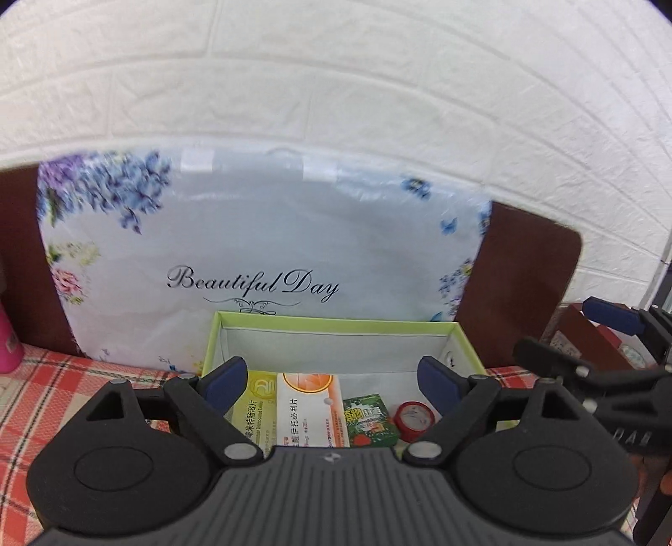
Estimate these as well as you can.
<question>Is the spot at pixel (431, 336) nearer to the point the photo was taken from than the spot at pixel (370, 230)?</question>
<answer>no</answer>
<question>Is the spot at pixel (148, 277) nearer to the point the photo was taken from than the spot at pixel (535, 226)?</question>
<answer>yes</answer>
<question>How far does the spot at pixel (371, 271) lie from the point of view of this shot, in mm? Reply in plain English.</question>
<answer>From the lens, the spot at pixel (371, 271) is about 312 millimeters away.</answer>
